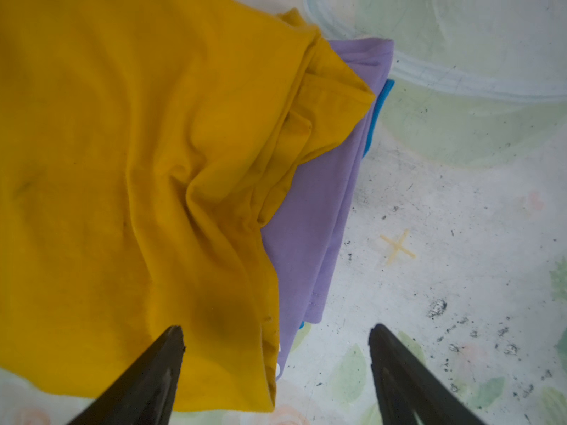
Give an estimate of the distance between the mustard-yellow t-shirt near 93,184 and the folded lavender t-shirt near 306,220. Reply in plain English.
Straight-line distance, the mustard-yellow t-shirt near 93,184 to the folded lavender t-shirt near 306,220: 11.6 cm.
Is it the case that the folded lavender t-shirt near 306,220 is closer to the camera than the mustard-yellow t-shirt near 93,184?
no
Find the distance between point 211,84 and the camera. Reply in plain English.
Seen from the camera, point 211,84 lies at a depth of 12.2 cm.
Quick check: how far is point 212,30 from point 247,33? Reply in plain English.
A string stretched from point 212,30 to point 247,33 would measure 1.8 cm.
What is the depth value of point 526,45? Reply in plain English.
Point 526,45 sits 19.6 cm from the camera.
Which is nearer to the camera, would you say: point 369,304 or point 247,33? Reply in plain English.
Of point 369,304 and point 247,33, the camera is closer to point 247,33.
